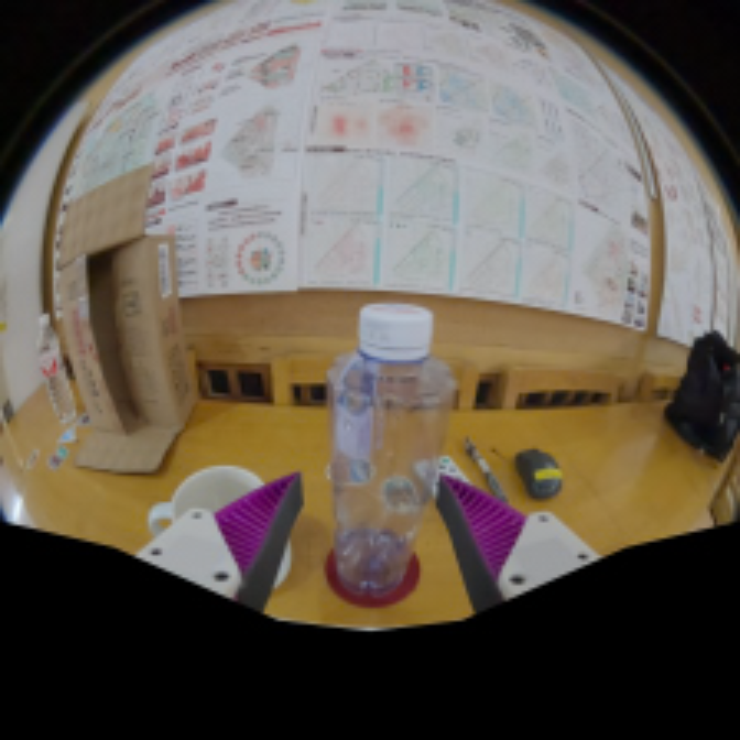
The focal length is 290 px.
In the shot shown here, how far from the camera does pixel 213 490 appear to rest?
195 millimetres

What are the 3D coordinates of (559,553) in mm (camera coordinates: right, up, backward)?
(64, -62, -65)

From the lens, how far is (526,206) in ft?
1.274

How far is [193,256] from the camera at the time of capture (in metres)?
0.408

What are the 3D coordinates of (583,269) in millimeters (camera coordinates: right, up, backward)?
(421, 197, -428)

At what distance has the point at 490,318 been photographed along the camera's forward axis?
1.610 ft

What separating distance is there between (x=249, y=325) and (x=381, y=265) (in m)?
0.257

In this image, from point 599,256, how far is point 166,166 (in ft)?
2.904

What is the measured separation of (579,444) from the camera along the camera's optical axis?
0.395 metres

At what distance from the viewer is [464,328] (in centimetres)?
49.8

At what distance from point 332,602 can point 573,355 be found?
63.0cm

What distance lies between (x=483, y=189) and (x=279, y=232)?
1.122ft

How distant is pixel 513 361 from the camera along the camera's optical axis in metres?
0.523

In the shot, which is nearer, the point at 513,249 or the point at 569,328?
the point at 513,249

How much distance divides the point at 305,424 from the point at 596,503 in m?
0.460

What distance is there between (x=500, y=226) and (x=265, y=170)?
39.8 centimetres

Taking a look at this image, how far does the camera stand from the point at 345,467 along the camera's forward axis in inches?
5.48

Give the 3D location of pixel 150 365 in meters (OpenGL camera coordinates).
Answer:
(-0.320, 0.006, -0.328)

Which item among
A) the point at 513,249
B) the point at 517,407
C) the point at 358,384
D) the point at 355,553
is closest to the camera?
the point at 358,384

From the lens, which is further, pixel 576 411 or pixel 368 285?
pixel 576 411

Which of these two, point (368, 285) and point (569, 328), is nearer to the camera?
point (368, 285)

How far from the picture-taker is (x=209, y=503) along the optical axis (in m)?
0.188

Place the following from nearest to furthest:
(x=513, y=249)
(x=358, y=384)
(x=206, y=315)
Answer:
1. (x=358, y=384)
2. (x=513, y=249)
3. (x=206, y=315)
